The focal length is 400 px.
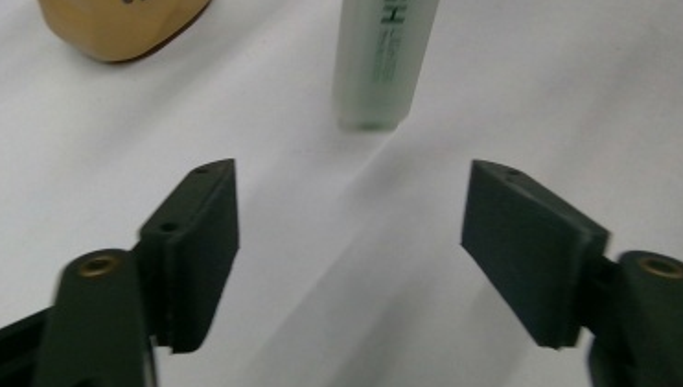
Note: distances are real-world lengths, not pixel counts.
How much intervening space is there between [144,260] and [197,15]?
7.07 inches

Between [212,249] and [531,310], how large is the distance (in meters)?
0.07

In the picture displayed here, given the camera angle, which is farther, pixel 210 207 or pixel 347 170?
pixel 347 170

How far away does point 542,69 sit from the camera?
177 mm

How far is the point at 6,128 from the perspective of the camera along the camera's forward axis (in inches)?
7.04

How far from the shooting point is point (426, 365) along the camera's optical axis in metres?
0.12

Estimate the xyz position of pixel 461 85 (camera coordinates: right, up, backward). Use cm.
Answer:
(5.2, 4.7, -17.5)

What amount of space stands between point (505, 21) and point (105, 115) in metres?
0.19

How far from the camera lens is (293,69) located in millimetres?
185

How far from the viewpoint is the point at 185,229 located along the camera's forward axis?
0.07m

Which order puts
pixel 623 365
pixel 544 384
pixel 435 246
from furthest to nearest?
pixel 435 246
pixel 544 384
pixel 623 365

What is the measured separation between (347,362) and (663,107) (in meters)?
0.16

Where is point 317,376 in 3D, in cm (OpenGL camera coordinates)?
(-0.8, -5.7, -12.4)

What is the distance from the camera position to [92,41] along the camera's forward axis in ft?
0.58

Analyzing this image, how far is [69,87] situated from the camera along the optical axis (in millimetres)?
189

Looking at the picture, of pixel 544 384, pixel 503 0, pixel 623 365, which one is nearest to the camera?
pixel 623 365

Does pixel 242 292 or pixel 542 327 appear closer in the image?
pixel 542 327

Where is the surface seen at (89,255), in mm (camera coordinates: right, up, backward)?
(-45, -11, -69)

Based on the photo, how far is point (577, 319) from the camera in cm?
7.9

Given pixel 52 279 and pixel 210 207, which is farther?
pixel 52 279

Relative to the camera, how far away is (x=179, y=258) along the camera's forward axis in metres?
0.07

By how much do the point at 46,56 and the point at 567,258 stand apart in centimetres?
24.8

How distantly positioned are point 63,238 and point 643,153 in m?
0.23
